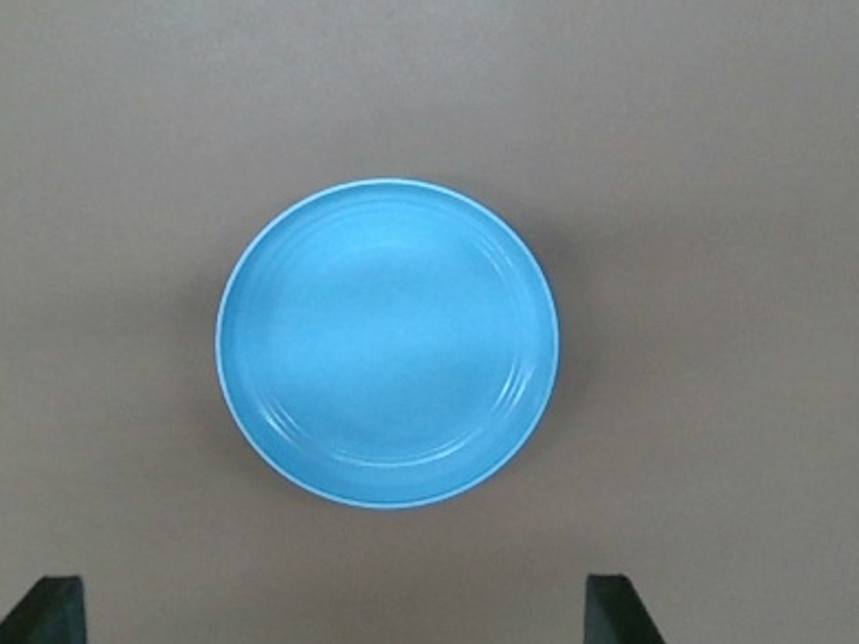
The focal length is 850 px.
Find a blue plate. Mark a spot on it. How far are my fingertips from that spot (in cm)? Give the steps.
Where the fingertips would meet: pixel (337, 595), depth ≈ 16.4 cm
Blue plate: pixel (392, 335), depth ≈ 50.9 cm
Ahead = object depth - fingertip depth = 50.9 - 16.4 = 34.5 cm
Right of the fingertips ≈ 1.1 cm
Down from the fingertips ≈ -2.5 cm
Total distance = √(ahead² + right² + down²) = √(34.5² + 1.1² + (-2.5)²) = 34.6 cm
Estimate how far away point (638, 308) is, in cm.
51.5
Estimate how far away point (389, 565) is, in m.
0.545
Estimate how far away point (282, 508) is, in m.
0.537
